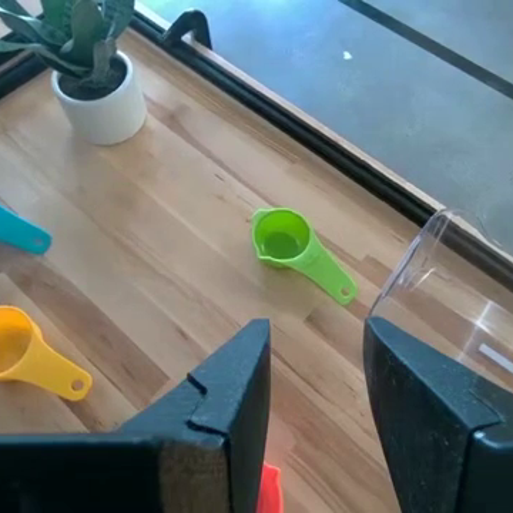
A horizontal line sweeps down the photo from the top edge. Which of the green cup seen at column 287, row 242 or the yellow cup seen at column 27, row 362 does it touch first?
the green cup
If you counted objects on each side of the photo's vertical midline, which side's count, left or right, would include the yellow cup seen at column 27, row 362?
left
Viewed from the camera, which direction does the yellow cup seen at column 27, row 362 move if it trades places with the green cup seen at column 287, row 242: right or left?
right
Reading the photo as a north-up map, which of the yellow cup seen at column 27, row 362 or the green cup seen at column 287, row 242 would you reach first when walking in from its northern edge?
the green cup
